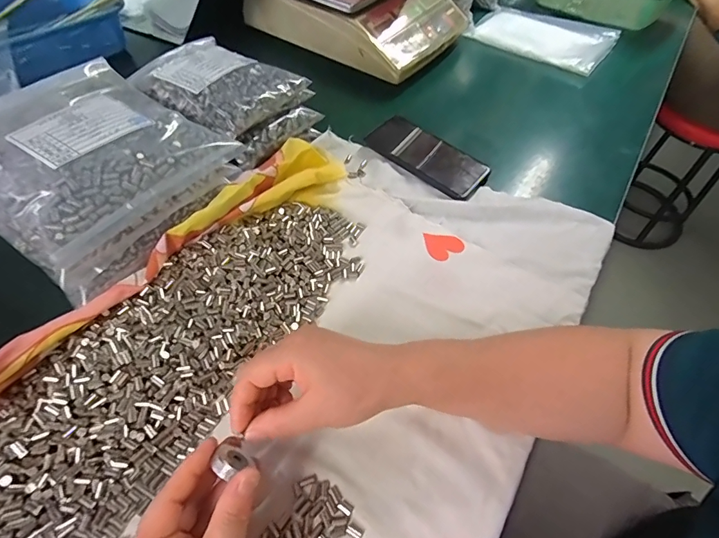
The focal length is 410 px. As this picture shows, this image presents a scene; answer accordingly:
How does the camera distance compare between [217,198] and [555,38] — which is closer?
[217,198]

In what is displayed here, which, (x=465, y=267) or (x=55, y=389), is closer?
(x=55, y=389)

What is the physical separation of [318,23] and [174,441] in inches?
24.22

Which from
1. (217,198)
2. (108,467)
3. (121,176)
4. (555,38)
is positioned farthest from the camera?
(555,38)

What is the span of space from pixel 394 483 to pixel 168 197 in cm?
32.0

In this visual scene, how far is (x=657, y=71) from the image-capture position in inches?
35.16

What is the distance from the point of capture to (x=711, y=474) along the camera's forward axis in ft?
0.80

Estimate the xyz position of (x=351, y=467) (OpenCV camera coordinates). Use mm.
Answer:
(-5, 151, 319)

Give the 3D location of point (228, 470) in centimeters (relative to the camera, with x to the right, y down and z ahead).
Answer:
(-7.9, 12.2, 25.8)

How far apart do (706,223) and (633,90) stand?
31.83 inches

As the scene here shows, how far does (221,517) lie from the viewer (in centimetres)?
24.4

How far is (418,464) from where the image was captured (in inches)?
12.65

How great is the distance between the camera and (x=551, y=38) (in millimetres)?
752

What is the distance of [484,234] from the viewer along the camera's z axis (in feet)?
1.52

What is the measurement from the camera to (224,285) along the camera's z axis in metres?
0.39

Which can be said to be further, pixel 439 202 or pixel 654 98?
pixel 654 98

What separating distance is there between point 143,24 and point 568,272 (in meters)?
0.81

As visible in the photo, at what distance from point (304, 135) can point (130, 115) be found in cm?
20.7

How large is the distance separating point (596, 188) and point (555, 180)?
66mm

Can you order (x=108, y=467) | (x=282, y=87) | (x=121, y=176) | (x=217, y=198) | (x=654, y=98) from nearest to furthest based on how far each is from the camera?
1. (x=108, y=467)
2. (x=121, y=176)
3. (x=217, y=198)
4. (x=282, y=87)
5. (x=654, y=98)

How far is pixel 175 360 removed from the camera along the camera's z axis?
13.82 inches

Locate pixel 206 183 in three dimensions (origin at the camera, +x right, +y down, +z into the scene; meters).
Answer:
(-0.156, -0.089, 0.424)

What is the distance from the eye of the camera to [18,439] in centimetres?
30.5
